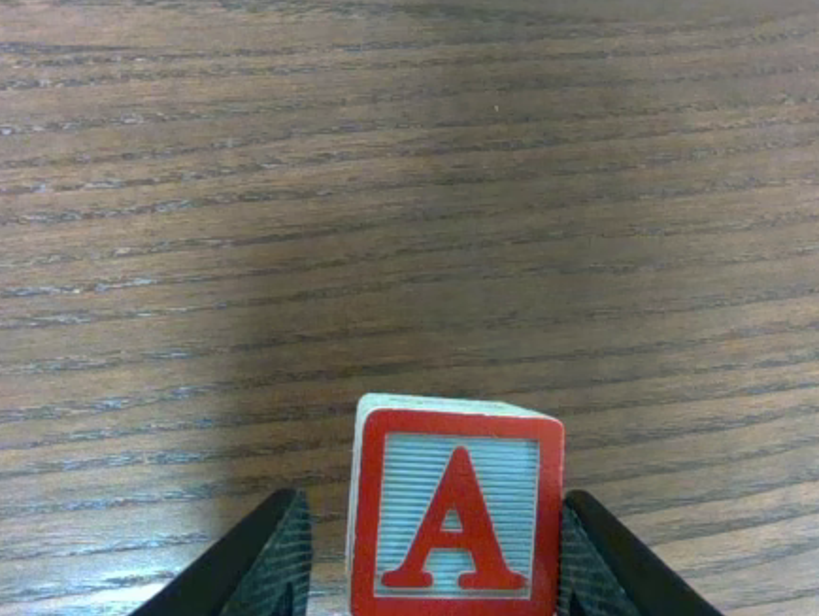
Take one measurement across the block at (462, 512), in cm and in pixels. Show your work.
True span ≈ 3.0 cm
Endpoints: (349, 507), (560, 517)
Span in the image = sqrt((560 - 349)^2 + (517 - 507)^2) = 211 px
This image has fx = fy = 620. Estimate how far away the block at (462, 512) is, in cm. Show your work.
Depth = focal length * true span / span in the image = 620 * 3.0 / 211 = 8.8 cm
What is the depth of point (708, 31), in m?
0.132
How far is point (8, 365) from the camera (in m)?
0.107
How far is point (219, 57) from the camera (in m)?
0.117
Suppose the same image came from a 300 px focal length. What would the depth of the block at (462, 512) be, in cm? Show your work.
Depth = focal length * true span / span in the image = 300 * 3.0 / 211 = 4.3 cm
